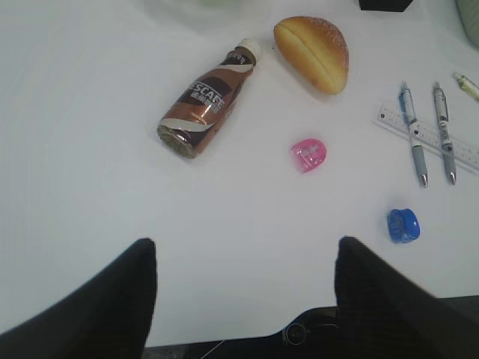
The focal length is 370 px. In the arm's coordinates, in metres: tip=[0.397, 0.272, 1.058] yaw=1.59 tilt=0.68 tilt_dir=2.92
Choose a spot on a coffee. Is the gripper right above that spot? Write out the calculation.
Coffee: at (208, 101)
Where the gripper would land: (191, 272)
Gap right in the image ≈ 0.006 m
Gap up in the image ≈ 0.179 m
Image right, in the arm's axes = (cos(yaw), sin(yaw)) = (cos(1.59), sin(1.59)) = (-0.019, 1.000)
Image up, in the arm's axes = (-sin(yaw), cos(yaw)) = (-1.000, -0.019)
Move = gap right · image right + gap up · image up = 0.006 · (-0.019, 1.000) + 0.179 · (-1.000, -0.019) = (-0.179, 0.003) m
Target = tip + move = (0.397, 0.272) + (-0.179, 0.003) = (0.218, 0.275) m
Distance to move = √((-0.179)² + 0.003²) = 0.179 m
Lined up (within 0.02 m)? 0.179 ≥ 0.02, so no
